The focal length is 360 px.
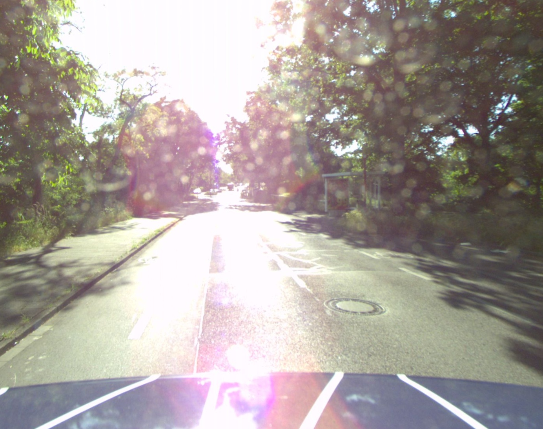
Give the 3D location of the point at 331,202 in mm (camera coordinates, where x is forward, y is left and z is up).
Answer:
(20753, -3119, 712)

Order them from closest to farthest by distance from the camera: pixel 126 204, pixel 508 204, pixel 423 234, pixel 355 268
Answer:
pixel 355 268 < pixel 423 234 < pixel 126 204 < pixel 508 204

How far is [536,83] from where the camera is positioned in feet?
33.7

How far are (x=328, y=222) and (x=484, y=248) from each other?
789 cm

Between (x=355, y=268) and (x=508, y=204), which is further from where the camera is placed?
(x=508, y=204)

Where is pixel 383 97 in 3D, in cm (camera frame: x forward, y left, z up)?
(1410, -406, 445)

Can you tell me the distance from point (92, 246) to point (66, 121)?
3.69m

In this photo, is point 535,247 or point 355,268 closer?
point 355,268

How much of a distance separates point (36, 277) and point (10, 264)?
1.66 metres

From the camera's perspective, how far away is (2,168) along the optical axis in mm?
10796

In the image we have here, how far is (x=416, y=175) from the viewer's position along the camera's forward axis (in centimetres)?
3336

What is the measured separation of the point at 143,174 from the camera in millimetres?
36591

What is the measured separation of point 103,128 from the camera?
78.5 feet

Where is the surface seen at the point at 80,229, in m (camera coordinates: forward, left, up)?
(12.10, 7.03, -0.57)

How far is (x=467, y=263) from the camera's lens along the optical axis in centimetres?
882

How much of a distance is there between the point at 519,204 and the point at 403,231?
14166mm

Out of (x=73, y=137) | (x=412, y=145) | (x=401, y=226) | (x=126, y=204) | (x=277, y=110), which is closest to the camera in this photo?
(x=73, y=137)

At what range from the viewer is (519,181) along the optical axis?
22688 mm

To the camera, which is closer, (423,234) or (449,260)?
(449,260)

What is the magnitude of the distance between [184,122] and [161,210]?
21457mm

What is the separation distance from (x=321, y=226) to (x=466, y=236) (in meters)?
6.61

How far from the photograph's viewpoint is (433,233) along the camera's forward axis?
1239cm

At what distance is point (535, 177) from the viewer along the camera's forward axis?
22345 millimetres
